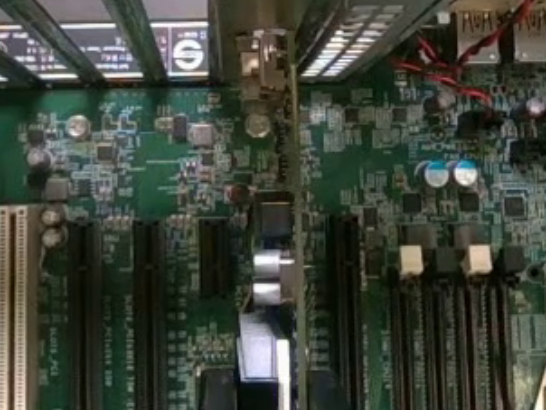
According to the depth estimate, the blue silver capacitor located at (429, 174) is 227 mm from the camera.
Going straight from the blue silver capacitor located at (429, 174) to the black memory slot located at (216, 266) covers 74 mm.
